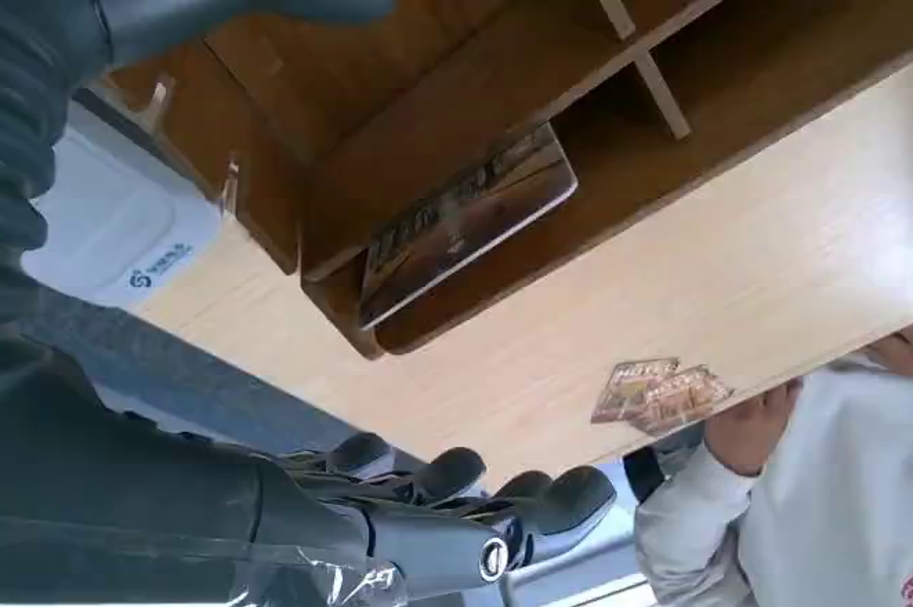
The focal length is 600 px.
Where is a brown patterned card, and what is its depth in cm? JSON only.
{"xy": [464, 221], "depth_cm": 13.0}
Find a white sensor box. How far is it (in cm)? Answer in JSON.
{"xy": [118, 226], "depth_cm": 24.7}
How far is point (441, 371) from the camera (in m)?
0.424
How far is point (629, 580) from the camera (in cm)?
346.4
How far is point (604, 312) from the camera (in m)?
0.403
